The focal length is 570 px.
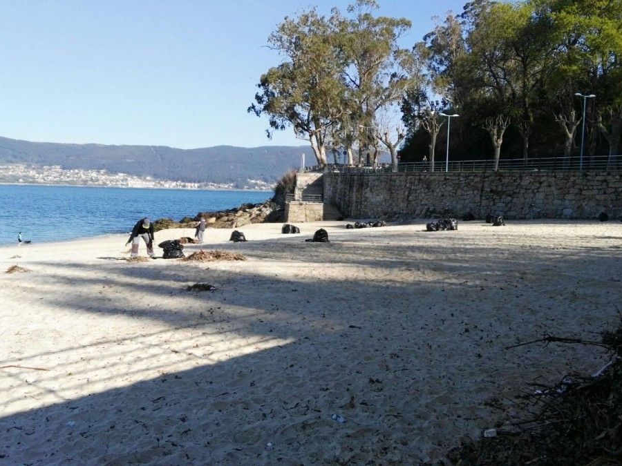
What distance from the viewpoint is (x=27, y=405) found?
578 centimetres

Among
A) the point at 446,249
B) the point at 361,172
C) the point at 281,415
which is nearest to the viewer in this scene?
the point at 281,415

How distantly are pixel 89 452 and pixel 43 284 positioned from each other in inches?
344

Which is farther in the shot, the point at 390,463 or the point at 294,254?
the point at 294,254

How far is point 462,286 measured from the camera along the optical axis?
11.2m

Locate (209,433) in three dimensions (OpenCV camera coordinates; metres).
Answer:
(-0.89, 1.76, 5.00)

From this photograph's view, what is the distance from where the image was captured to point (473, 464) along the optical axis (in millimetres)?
4009

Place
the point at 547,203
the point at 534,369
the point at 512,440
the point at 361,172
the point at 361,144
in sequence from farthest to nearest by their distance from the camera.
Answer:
1. the point at 361,144
2. the point at 361,172
3. the point at 547,203
4. the point at 534,369
5. the point at 512,440

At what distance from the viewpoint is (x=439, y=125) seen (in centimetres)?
4472

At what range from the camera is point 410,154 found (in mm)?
56846

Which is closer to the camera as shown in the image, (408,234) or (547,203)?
(408,234)

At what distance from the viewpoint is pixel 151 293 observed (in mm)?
11301

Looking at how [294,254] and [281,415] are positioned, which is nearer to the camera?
[281,415]

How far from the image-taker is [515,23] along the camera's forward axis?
40.0 metres

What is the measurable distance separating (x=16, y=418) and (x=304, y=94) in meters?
43.1

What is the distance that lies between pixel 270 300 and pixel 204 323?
1.72 meters

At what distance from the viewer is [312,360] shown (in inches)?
271

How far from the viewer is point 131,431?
16.6ft

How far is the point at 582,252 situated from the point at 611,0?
28.7 m

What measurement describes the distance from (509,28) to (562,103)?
21.4ft

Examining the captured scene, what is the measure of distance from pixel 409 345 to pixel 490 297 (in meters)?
3.37

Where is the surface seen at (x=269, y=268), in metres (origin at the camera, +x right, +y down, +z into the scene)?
(-1.00, 0.88, 13.91)

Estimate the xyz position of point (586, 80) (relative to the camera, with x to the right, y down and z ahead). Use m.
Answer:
(17.62, -9.77, 36.33)
